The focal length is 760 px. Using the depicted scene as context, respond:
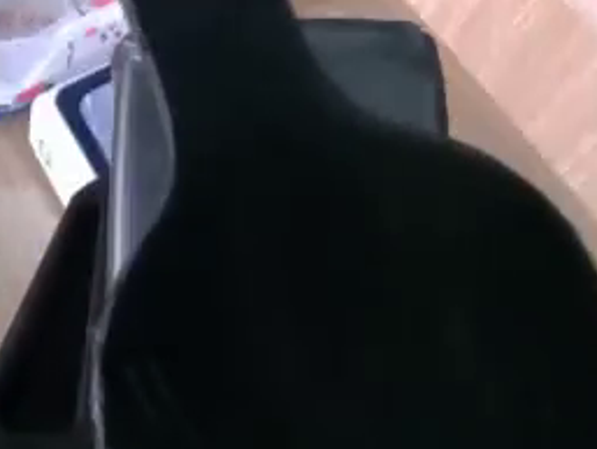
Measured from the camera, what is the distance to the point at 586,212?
0.56 meters

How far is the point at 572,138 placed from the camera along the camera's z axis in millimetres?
545

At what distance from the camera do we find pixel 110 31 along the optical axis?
0.47m

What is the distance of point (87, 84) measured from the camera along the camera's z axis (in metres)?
0.46
